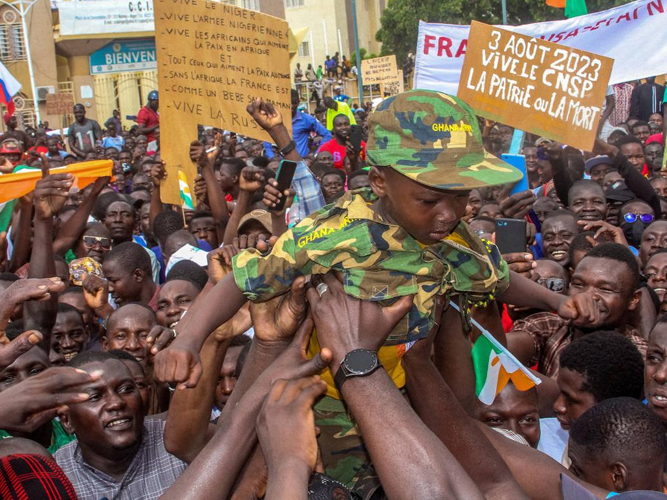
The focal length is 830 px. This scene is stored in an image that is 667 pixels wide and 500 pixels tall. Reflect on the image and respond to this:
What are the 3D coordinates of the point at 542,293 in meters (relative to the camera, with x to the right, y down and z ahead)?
(0.79, 0.17, 3.16)

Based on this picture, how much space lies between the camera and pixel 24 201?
20.1 feet

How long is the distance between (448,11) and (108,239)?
30149 millimetres

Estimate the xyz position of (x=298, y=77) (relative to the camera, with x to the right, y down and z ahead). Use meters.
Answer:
(-1.39, -6.84, 32.93)

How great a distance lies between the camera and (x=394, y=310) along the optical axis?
2.47 metres

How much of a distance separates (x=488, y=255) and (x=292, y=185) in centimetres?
236

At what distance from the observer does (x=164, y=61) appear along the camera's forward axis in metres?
6.51

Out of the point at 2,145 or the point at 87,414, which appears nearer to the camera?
the point at 87,414

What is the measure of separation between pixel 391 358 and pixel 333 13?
50.1m

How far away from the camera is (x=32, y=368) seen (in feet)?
12.9

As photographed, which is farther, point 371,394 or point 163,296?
point 163,296

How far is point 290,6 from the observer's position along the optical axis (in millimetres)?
52181

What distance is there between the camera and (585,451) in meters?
2.85

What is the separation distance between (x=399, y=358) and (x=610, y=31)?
20.9ft

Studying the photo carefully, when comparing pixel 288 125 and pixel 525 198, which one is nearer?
pixel 525 198

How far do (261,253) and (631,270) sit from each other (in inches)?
89.5

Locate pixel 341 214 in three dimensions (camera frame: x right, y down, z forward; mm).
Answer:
(27, -114, 2661)

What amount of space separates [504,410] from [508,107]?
372 centimetres

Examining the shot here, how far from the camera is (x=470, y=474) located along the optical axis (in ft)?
8.22

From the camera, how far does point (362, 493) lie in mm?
2575

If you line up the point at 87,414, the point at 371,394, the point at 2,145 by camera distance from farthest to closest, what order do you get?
the point at 2,145 > the point at 87,414 > the point at 371,394

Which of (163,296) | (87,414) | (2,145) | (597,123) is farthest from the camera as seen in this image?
(2,145)

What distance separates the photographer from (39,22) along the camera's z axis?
1458 inches
